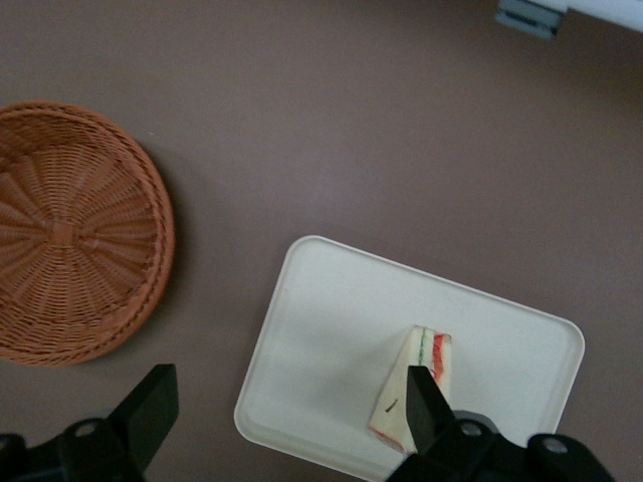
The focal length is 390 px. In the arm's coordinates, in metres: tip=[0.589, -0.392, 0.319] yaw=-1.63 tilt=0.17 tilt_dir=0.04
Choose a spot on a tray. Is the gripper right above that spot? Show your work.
Tray: pixel (332, 300)
Where the gripper would land: (317, 290)
Offset right in the picture ≈ 0.018 m
Offset up in the picture ≈ -0.012 m
Picture right, in the arm's axes = (cos(yaw), sin(yaw)) = (cos(-1.63), sin(-1.63)) = (-0.059, -0.998)
Picture up, in the arm's axes = (-sin(yaw), cos(yaw)) = (0.998, -0.059)
Move = offset right × picture right + offset up × picture up = 0.018 × (-0.059, -0.998) + (-0.012) × (0.998, -0.059) = (-0.013, -0.017) m
New position = tip + move = (0.589, -0.392) + (-0.013, -0.017) = (0.576, -0.409) m
Length of the move = √((-0.013)² + (-0.017)²) = 0.021 m
Lined up (within 0.02 m)? 0.021 ≥ 0.02, so no
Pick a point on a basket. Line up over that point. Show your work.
Basket: pixel (70, 230)
Where the gripper would land: (317, 290)
Offset right in the picture ≈ -0.295 m
Offset up in the picture ≈ 0.077 m
Picture right, in the arm's axes = (cos(yaw), sin(yaw)) = (cos(-1.63), sin(-1.63)) = (-0.059, -0.998)
Picture up, in the arm's axes = (-sin(yaw), cos(yaw)) = (0.998, -0.059)
Move = offset right × picture right + offset up × picture up = -0.295 × (-0.059, -0.998) + 0.077 × (0.998, -0.059) = (0.094, 0.290) m
New position = tip + move = (0.589, -0.392) + (0.094, 0.290) = (0.683, -0.102) m
Length of the move = √(0.094² + 0.290²) = 0.305 m
Lined up before the move (within 0.02 m)? 0.305 ≥ 0.02, so no
